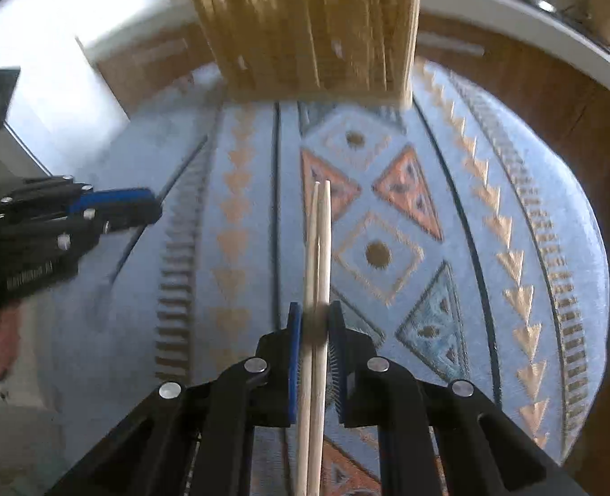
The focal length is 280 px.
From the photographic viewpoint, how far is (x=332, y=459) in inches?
5.02

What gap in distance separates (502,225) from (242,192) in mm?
204

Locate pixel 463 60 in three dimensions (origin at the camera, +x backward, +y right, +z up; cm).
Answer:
(-29.2, 23.6, 28.3)

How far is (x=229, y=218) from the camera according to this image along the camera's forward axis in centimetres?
20.4

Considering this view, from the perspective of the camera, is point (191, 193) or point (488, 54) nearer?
point (191, 193)

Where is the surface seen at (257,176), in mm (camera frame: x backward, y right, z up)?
(-216, -38, 58)

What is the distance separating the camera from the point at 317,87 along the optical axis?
23.4 centimetres

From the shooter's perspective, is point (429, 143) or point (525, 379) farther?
point (429, 143)

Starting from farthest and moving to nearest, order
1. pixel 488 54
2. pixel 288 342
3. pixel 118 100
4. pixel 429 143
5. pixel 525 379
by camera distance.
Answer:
1. pixel 118 100
2. pixel 488 54
3. pixel 429 143
4. pixel 525 379
5. pixel 288 342

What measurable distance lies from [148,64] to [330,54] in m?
0.47

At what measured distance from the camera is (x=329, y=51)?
194 millimetres

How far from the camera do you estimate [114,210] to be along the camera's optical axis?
0.14m

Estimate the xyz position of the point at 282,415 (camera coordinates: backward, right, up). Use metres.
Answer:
(-0.063, -0.006, -0.044)

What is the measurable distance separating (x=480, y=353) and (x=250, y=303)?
15.2 centimetres

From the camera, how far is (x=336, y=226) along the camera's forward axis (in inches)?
7.38

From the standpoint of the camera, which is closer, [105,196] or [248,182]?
[105,196]

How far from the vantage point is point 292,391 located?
0.231 feet

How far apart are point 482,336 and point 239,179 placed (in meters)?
0.21

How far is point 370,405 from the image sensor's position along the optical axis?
0.07 m

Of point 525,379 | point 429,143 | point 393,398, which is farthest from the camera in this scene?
point 429,143

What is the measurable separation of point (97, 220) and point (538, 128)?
628mm

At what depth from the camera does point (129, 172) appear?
25.3 cm

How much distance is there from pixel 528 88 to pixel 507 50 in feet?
0.28
